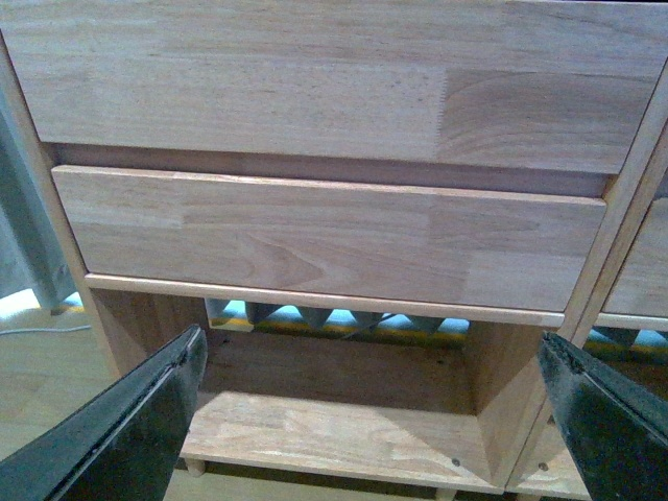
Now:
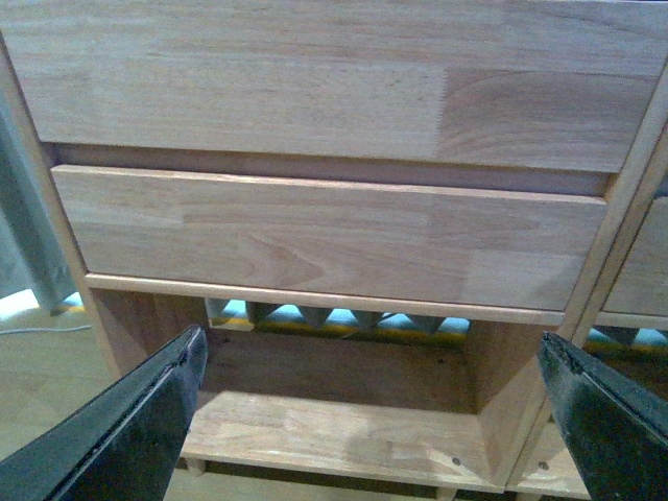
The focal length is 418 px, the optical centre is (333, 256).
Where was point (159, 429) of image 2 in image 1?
on the gripper
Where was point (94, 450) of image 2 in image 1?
on the gripper
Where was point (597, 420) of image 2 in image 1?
on the gripper
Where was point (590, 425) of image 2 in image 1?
on the gripper
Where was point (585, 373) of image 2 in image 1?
on the gripper
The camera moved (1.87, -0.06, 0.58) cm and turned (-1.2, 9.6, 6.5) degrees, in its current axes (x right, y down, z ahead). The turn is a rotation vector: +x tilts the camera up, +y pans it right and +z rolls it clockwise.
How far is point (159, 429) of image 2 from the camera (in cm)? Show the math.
Same point in image 1: it moves with the camera, so can't triangulate
Depth by eye ≈ 8.0 cm
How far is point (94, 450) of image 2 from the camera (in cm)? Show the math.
Same point in image 1: it moves with the camera, so can't triangulate
Depth by eye ≈ 6.3 cm
